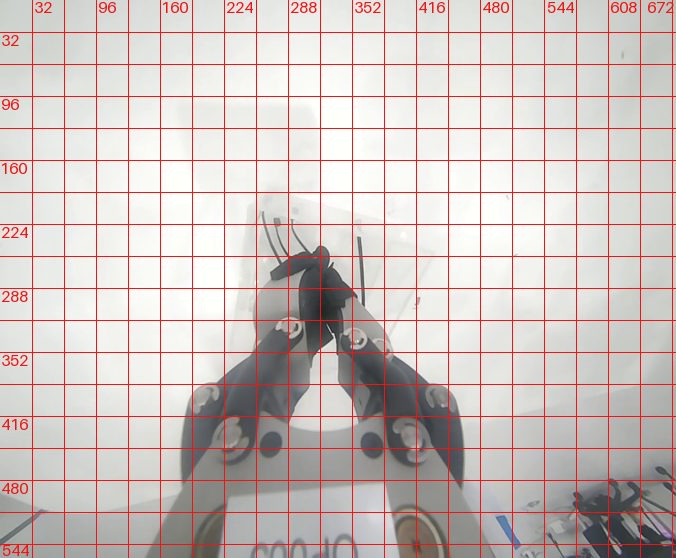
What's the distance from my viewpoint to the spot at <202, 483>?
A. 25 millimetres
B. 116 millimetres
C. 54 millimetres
C
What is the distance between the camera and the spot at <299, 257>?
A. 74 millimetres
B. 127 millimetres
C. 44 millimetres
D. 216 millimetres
B
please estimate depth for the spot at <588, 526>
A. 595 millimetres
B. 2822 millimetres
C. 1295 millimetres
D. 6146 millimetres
B
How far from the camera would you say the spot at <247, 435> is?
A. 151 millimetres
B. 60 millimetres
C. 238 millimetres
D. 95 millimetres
B
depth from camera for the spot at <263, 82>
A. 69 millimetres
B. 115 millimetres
B
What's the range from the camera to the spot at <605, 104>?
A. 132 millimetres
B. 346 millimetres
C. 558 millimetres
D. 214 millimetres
A
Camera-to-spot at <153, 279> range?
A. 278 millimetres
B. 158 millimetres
B
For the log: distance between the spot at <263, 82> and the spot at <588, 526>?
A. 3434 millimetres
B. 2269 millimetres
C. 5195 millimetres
C
